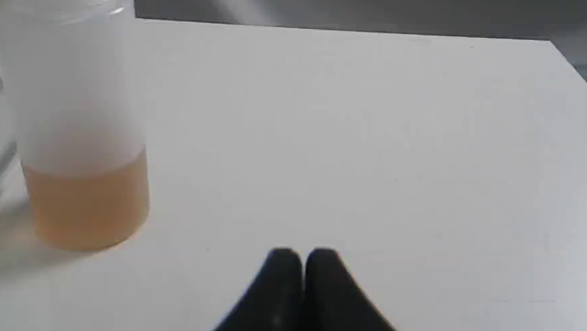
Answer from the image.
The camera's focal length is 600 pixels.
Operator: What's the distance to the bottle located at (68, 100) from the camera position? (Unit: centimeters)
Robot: About 32 centimeters from the camera.
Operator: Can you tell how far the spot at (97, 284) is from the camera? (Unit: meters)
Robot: It's about 0.35 meters away.
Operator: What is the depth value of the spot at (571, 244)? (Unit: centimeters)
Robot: I'd say 43 centimeters.
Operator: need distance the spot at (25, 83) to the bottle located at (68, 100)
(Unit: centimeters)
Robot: Roughly 2 centimeters in a straight line.
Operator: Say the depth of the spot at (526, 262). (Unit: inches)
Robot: It's roughly 16 inches from the lens.
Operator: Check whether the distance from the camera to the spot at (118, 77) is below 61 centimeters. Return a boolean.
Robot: True
